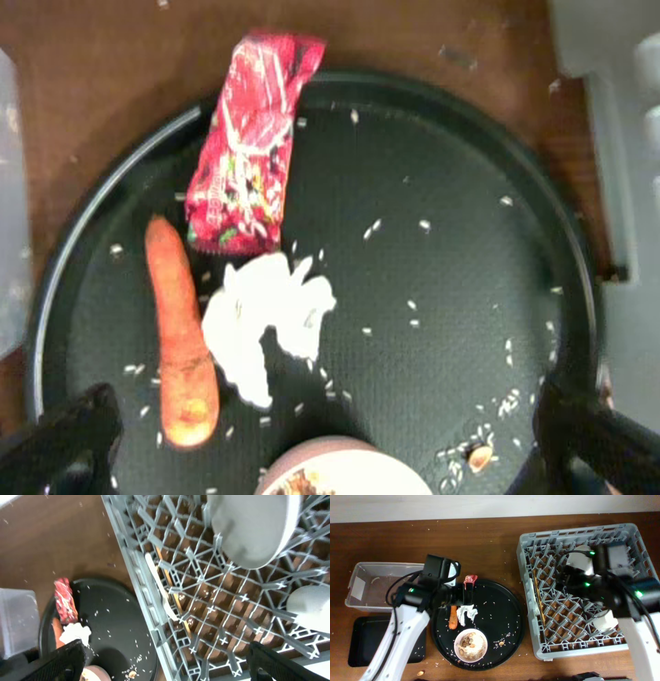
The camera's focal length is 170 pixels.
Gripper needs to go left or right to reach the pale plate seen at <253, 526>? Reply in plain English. From what I can see, right.
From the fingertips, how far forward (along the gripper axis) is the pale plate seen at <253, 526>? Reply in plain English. Approx. 198 millimeters.
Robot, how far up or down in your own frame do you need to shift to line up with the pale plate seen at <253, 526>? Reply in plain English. You need 51 millimeters up.
